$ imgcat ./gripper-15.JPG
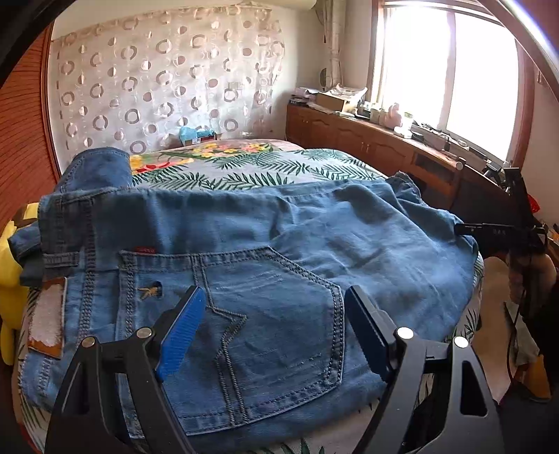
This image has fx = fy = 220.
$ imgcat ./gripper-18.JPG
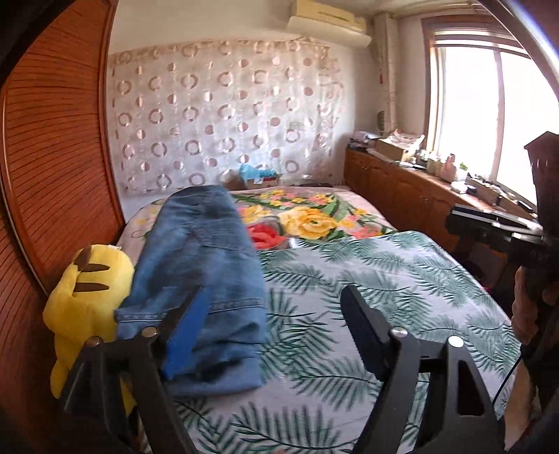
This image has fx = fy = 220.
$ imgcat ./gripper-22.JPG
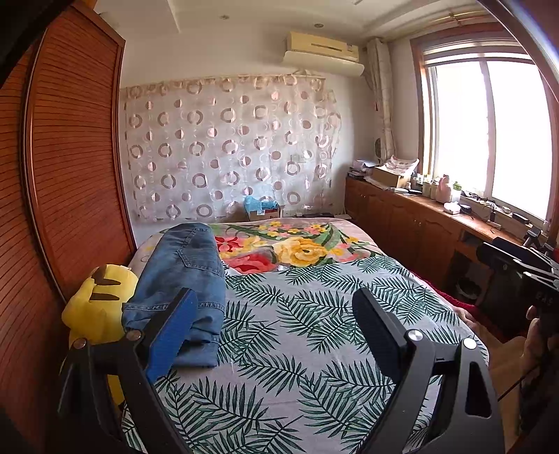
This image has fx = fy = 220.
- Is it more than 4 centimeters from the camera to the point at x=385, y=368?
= Yes
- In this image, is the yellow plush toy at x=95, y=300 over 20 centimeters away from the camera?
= Yes
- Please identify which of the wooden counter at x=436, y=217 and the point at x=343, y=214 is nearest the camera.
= wooden counter at x=436, y=217
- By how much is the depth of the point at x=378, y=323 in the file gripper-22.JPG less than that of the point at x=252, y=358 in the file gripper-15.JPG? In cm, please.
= 3.4
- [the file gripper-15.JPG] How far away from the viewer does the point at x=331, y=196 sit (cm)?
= 29.2
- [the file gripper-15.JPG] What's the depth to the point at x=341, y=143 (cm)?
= 156.2
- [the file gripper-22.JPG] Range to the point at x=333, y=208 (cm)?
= 233.1
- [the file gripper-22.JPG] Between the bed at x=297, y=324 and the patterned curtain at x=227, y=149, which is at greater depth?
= patterned curtain
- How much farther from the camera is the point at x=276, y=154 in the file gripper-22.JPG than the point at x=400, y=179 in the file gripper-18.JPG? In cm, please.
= 50.3
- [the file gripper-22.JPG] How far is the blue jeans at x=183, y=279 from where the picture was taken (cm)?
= 35.1
